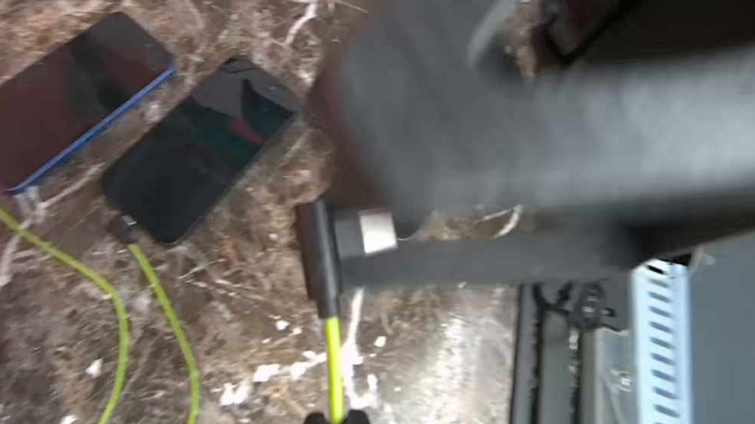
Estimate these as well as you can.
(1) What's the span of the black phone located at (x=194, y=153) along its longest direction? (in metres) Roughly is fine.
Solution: 0.15
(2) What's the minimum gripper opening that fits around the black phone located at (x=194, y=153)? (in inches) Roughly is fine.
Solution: 3
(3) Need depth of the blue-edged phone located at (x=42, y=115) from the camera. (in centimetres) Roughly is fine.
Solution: 36
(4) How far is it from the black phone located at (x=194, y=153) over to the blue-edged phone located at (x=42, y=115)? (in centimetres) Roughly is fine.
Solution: 11
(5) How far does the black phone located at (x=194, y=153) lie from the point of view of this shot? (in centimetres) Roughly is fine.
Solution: 37
